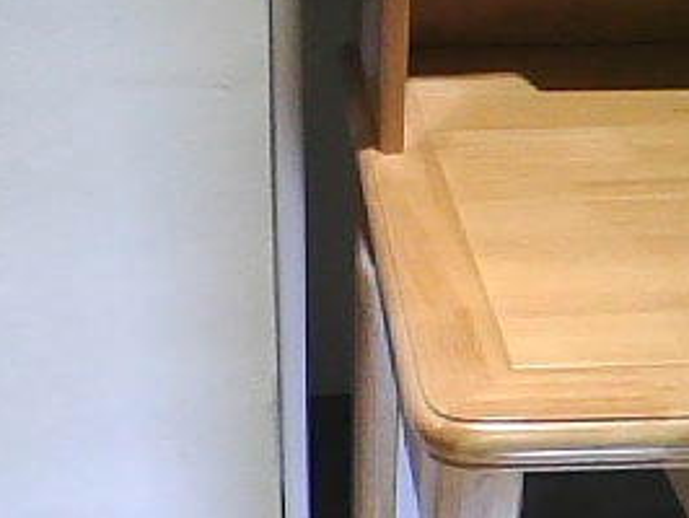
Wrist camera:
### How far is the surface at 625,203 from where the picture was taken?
I'd say 70.6 centimeters.

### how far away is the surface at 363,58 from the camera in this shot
About 81.4 centimeters from the camera.

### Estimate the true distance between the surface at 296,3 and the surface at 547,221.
Around 19.2 centimeters.

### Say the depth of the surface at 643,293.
About 61.0 centimeters from the camera.

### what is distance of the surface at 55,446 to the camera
It's roughly 84.1 centimeters from the lens.

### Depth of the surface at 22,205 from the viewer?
It's 76.8 centimeters away.

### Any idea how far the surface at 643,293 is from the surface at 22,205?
37.3 centimeters or so.

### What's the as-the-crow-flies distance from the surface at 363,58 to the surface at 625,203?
Best guess: 20.2 centimeters.

